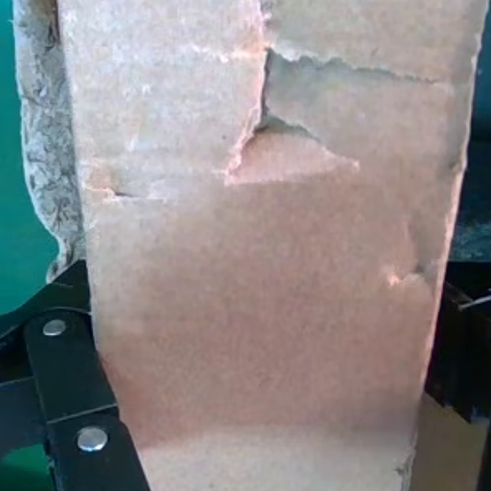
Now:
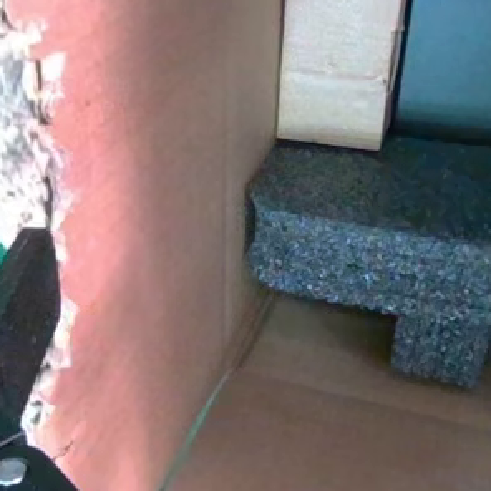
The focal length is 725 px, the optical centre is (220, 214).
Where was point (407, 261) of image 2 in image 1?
hidden
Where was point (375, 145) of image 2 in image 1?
hidden
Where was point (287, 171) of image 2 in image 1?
hidden
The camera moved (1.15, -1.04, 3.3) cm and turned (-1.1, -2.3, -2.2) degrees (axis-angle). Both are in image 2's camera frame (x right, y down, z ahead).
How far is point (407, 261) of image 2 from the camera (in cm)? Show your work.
Same point in image 1: hidden, so can't triangulate
Depth ~ 30.5 cm
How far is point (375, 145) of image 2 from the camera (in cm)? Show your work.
Same point in image 1: hidden, so can't triangulate
Depth ~ 33.5 cm
